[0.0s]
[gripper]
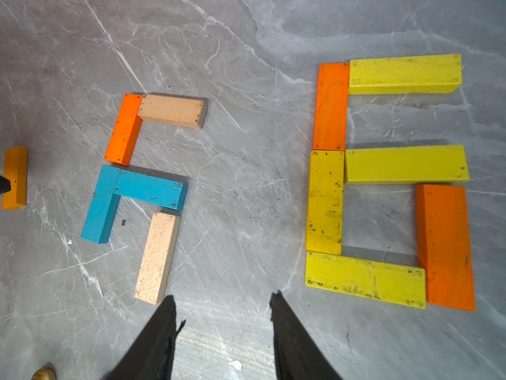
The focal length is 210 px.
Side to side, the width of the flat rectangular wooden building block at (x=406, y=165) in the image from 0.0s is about 3.1 centimetres.
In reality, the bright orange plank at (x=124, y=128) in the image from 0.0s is 3.2 centimetres wide.
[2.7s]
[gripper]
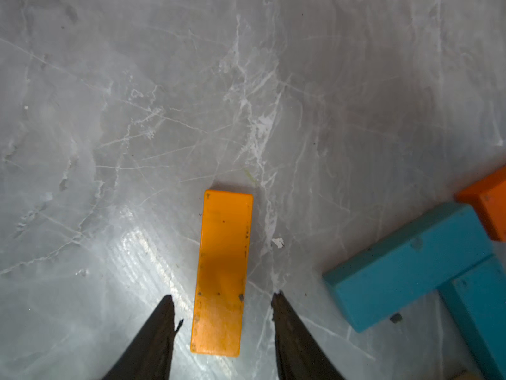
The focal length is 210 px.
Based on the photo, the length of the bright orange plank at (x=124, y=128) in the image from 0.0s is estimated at 8.9 centimetres.
